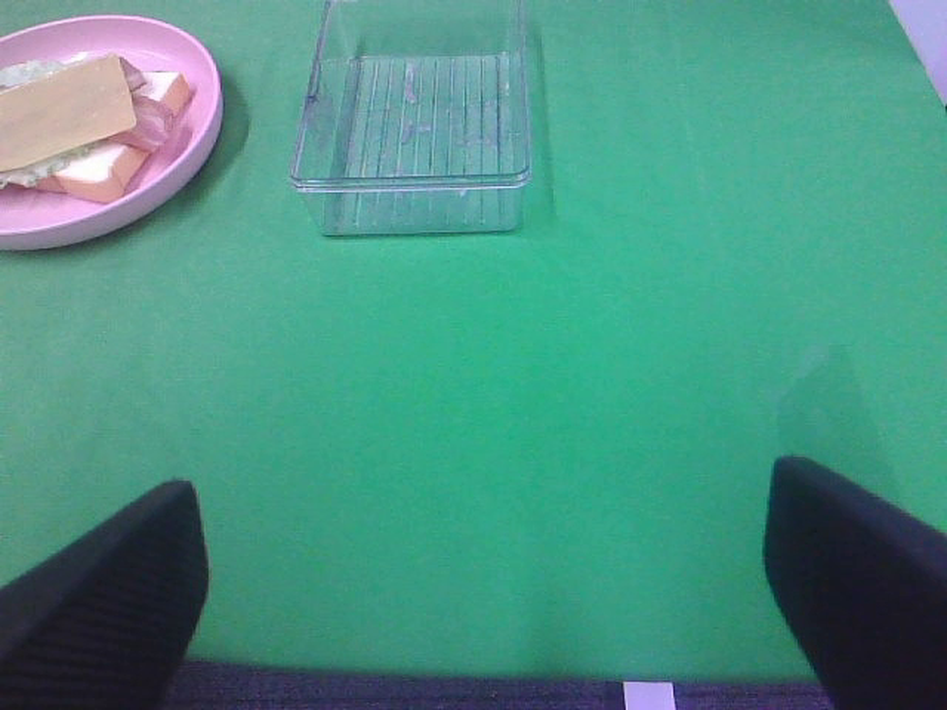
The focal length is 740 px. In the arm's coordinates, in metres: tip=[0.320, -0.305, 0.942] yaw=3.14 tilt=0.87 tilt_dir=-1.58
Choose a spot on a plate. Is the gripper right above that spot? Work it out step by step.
Plate: at (37, 221)
Where the gripper would land: (456, 652)
Gap right in the picture ≈ -0.250 m
Gap up in the picture ≈ 0.243 m
Picture right, in the arm's axes = (cos(yaw), sin(yaw)) = (cos(3.14), sin(3.14)) = (-1.000, 0.002)
Picture up, in the arm's axes = (-sin(yaw), cos(yaw)) = (-0.002, -1.000)
Move = gap right × picture right + gap up × picture up = -0.250 × (-1.000, 0.002) + 0.243 × (-0.002, -1.000) = (0.250, -0.243) m
Target = tip + move = (0.320, -0.305) + (0.250, -0.243) = (0.570, -0.548) m
Length of the move = √(0.250² + (-0.243)²) = 0.349 m
Lined up (within 0.02 m)? 0.349 ≥ 0.02, so no
